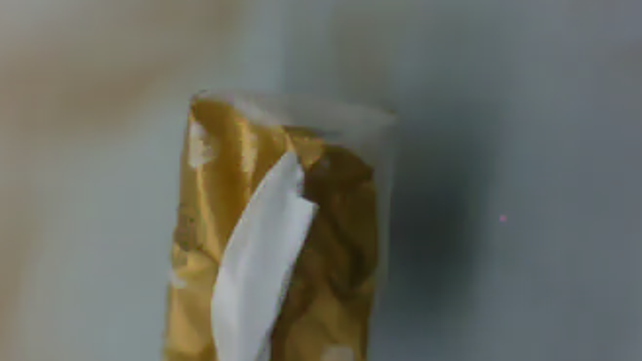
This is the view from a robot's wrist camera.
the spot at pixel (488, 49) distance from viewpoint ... 436 mm
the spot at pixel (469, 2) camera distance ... 433 mm
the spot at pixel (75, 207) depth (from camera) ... 430 mm
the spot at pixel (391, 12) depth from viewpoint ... 431 mm
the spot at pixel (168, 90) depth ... 427 mm
